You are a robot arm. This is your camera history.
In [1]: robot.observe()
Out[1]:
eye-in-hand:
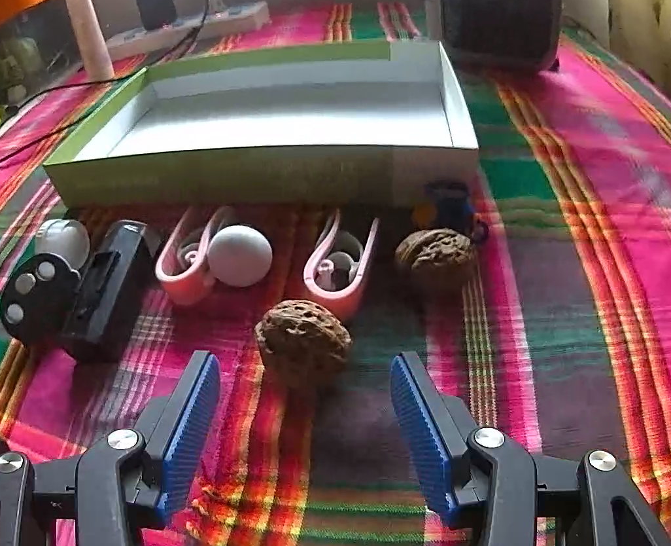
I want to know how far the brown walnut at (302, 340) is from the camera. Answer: 11.7 cm
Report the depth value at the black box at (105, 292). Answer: 14.4 cm
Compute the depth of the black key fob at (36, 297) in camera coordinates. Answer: 14.6 cm
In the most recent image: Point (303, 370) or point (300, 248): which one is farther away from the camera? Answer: point (300, 248)
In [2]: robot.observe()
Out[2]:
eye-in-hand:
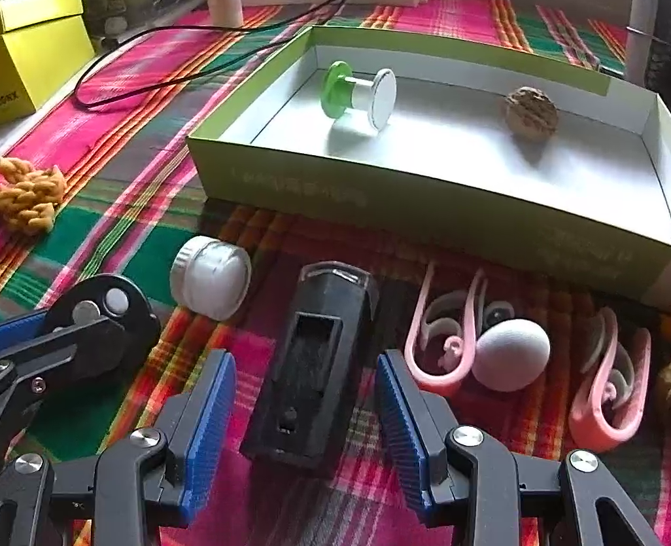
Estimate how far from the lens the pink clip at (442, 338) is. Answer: 12.4 cm
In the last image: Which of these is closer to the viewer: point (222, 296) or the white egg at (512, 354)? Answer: the white egg at (512, 354)
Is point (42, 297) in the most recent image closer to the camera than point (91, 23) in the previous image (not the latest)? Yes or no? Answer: yes
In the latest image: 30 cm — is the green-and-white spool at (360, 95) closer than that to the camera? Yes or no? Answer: yes
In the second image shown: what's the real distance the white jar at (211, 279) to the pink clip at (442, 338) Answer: 7.7 cm
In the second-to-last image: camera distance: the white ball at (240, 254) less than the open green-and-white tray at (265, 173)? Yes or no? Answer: yes
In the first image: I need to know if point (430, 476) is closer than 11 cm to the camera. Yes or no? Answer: yes
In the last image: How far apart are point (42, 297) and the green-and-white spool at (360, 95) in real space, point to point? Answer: 18.8 cm
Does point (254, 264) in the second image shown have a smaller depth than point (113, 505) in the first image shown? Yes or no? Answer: no
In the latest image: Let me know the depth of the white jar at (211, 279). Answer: 12.8 cm
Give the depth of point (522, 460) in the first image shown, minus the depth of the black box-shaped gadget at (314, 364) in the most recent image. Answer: -4.0 cm
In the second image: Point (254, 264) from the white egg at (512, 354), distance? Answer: 10.2 cm
